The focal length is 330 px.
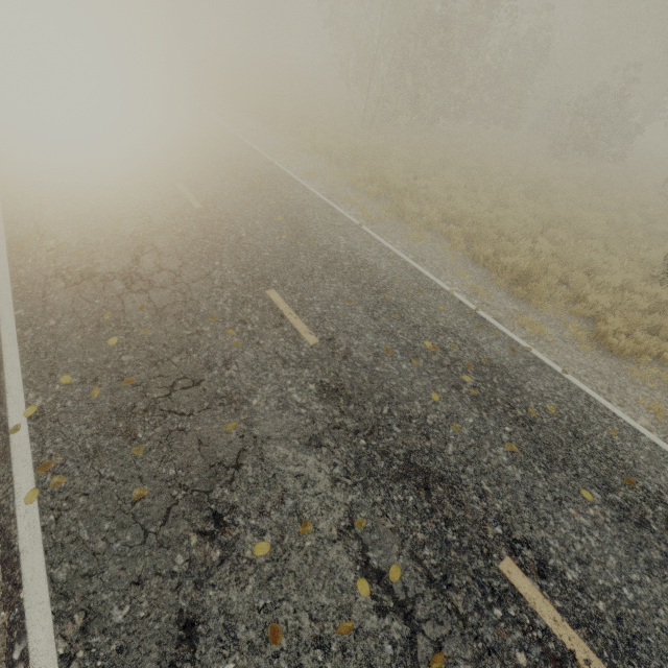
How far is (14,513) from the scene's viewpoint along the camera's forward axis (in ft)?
10.4

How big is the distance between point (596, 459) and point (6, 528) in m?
6.79

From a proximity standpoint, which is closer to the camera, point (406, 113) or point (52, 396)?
point (52, 396)

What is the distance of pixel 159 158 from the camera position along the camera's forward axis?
9.68 meters

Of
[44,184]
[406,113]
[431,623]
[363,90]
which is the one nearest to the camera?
[431,623]

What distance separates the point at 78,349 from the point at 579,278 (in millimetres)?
10567

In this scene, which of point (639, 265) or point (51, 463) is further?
point (639, 265)

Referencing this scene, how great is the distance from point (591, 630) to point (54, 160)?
13.3 meters

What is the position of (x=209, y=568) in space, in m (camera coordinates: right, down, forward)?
(-1.13, 2.13, 3.04)

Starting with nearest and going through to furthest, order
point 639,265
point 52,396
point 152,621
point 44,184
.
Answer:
point 152,621 → point 52,396 → point 44,184 → point 639,265

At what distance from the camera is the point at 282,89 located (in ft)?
66.6

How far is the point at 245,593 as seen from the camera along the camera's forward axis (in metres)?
2.94

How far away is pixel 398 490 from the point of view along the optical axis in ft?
12.4

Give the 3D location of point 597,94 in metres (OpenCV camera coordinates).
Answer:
(13.96, -12.69, 17.69)

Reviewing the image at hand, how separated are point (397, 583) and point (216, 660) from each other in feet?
5.30

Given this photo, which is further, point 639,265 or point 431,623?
point 639,265

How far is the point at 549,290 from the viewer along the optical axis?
26.7ft

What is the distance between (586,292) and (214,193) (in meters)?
9.42

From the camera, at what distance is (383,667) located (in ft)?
8.92

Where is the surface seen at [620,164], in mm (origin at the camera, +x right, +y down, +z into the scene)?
(17304, -10244, 20172)

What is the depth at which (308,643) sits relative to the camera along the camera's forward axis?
109 inches

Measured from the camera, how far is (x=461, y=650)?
113 inches
